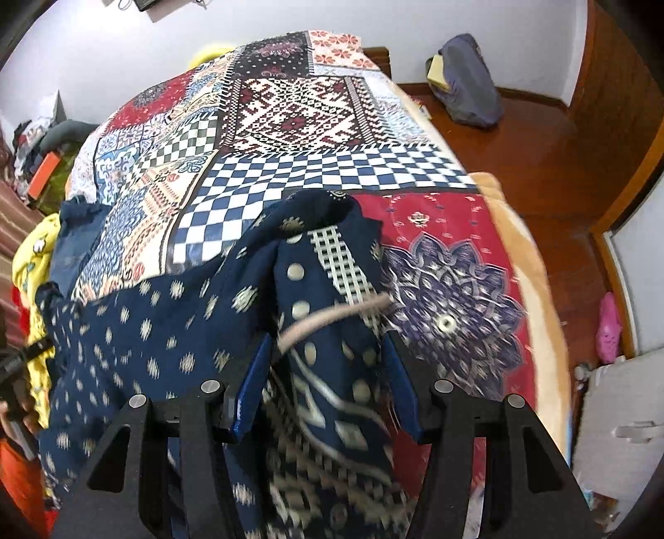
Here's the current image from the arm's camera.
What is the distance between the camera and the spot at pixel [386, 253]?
6.2 inches
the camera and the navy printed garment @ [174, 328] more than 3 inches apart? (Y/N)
Y
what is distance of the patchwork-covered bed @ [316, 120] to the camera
11.7 inches
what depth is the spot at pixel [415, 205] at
6.8 inches
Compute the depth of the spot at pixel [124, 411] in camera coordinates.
2.1 inches
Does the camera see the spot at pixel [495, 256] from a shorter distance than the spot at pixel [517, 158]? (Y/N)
Y
